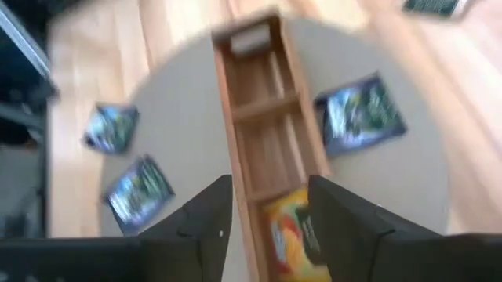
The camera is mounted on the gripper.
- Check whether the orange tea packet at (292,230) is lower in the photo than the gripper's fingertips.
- yes
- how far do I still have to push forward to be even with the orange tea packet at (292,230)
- 2.6 in
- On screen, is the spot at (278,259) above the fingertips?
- no
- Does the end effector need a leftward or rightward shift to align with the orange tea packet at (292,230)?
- right
